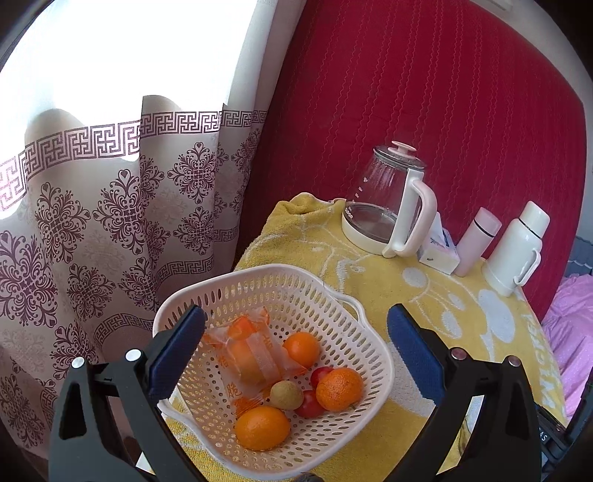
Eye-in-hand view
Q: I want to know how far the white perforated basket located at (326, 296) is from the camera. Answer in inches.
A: 8.6
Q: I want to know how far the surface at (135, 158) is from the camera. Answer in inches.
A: 10.0
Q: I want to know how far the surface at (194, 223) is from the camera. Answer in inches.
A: 21.3
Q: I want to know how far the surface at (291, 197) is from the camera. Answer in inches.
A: 34.6
